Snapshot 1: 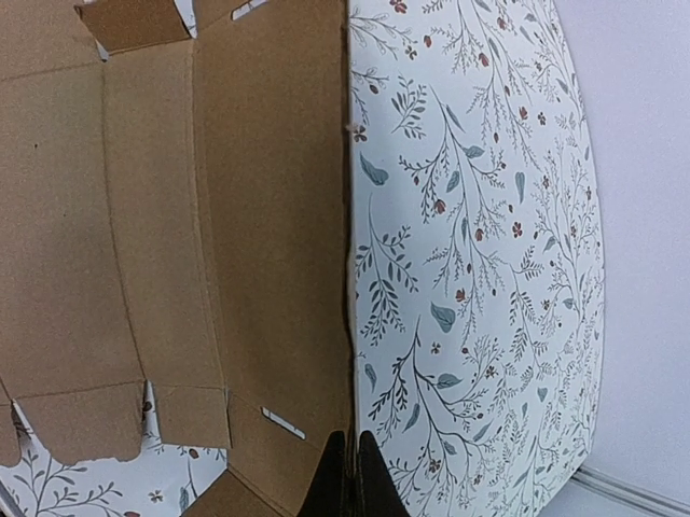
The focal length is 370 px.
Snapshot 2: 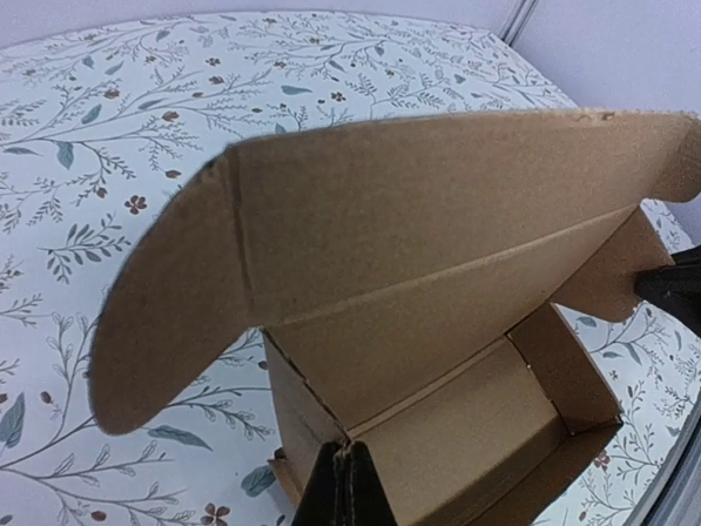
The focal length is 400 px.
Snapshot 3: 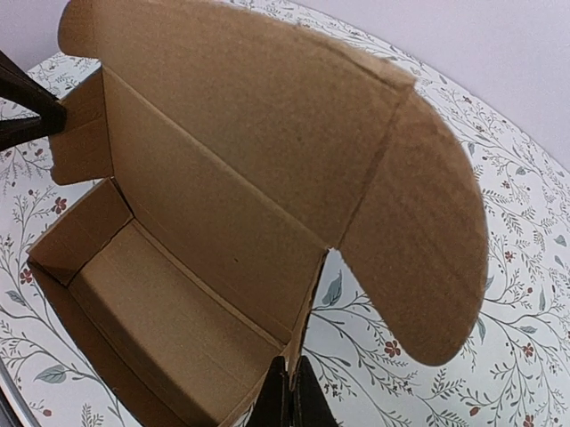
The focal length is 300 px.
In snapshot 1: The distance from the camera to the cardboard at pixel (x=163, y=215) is 0.164 m.
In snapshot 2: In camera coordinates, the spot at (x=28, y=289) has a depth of 0.198 m.
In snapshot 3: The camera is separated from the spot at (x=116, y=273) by 0.211 m.
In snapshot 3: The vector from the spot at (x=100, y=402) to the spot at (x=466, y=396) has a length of 0.291 m.
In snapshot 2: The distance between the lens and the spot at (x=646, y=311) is 0.351 m.
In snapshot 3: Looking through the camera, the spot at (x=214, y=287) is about 0.204 m away.
